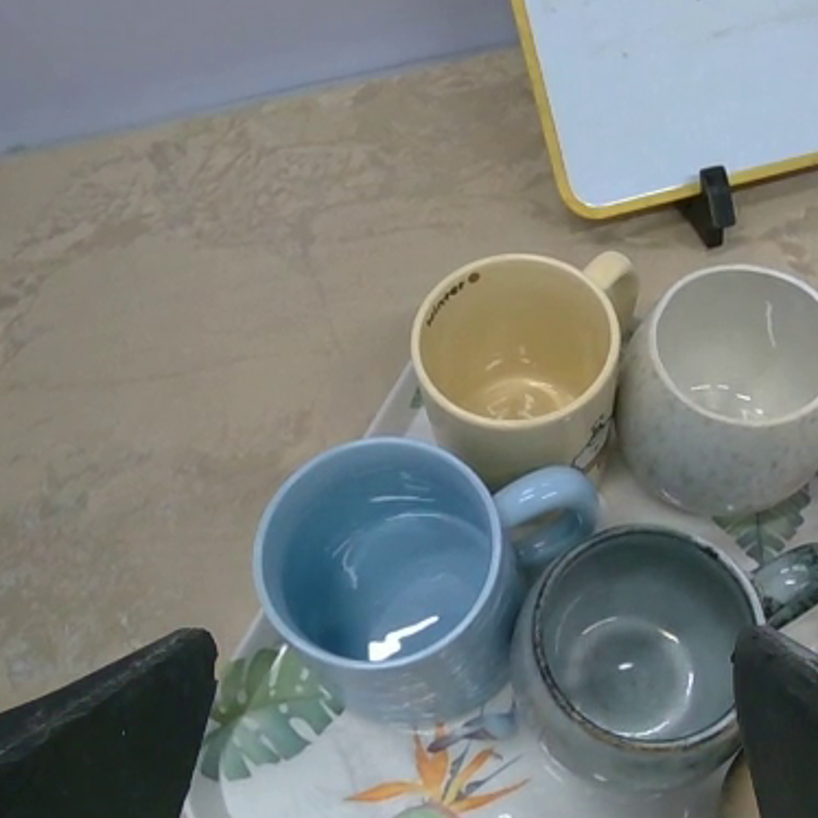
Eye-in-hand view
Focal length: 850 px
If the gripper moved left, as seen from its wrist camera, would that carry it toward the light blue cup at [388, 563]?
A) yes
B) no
A
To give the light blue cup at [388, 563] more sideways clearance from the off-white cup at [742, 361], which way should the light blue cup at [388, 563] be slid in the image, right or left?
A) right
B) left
B
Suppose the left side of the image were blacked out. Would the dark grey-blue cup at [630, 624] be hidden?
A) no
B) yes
A
